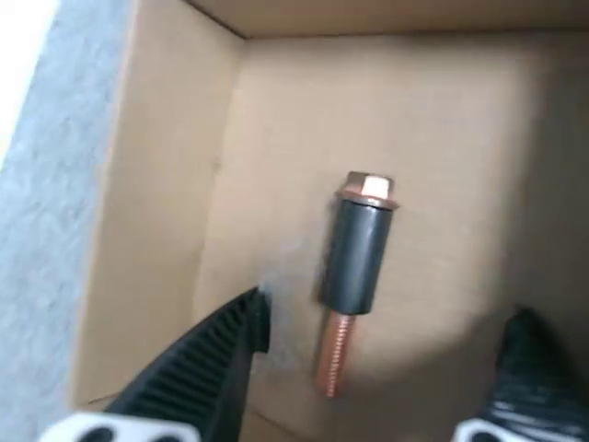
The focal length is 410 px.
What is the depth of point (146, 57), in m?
0.141
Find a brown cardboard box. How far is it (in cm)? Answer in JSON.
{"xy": [156, 185], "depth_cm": 15.6}
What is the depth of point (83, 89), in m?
0.248
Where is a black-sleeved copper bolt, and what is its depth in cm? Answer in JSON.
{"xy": [357, 258], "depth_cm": 13.4}
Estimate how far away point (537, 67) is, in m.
0.121
